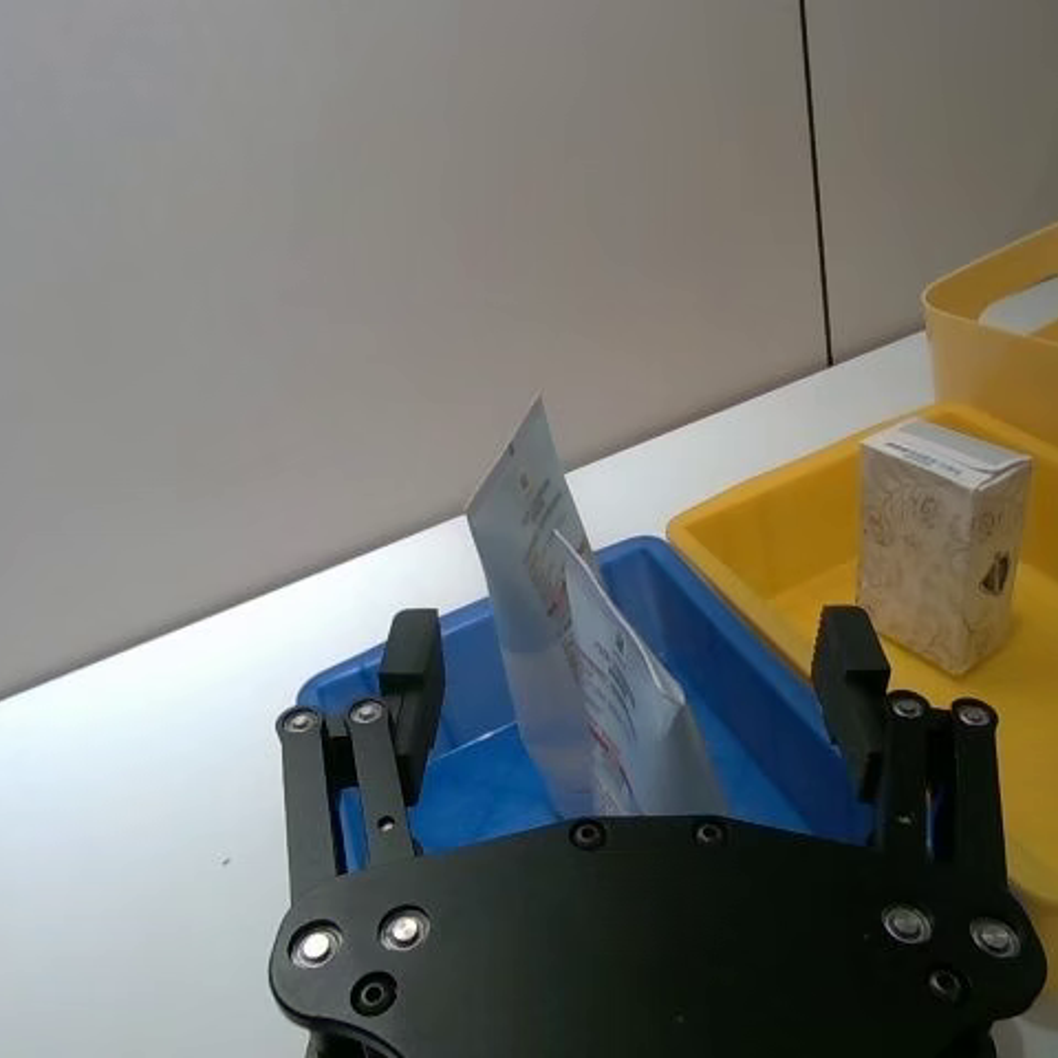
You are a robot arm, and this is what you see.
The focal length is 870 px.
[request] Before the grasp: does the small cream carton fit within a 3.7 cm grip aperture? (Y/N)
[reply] N.
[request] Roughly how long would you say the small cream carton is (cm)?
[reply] 10.3 cm.
